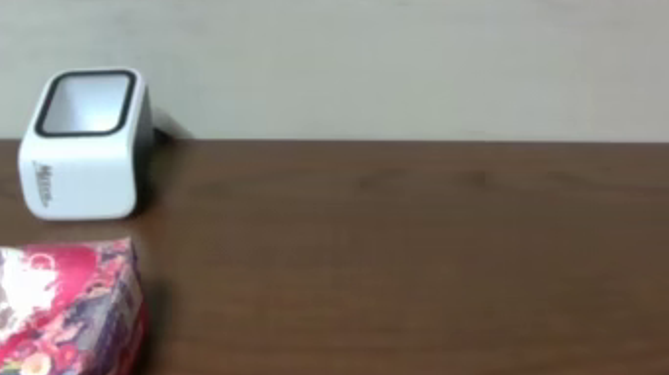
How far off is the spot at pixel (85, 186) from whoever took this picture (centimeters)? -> 47
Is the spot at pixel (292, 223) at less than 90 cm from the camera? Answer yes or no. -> yes
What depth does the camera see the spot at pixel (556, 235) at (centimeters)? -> 46
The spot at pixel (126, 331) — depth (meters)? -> 0.32
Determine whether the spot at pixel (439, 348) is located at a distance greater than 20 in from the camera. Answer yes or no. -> no
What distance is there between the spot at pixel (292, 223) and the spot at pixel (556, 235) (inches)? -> 8
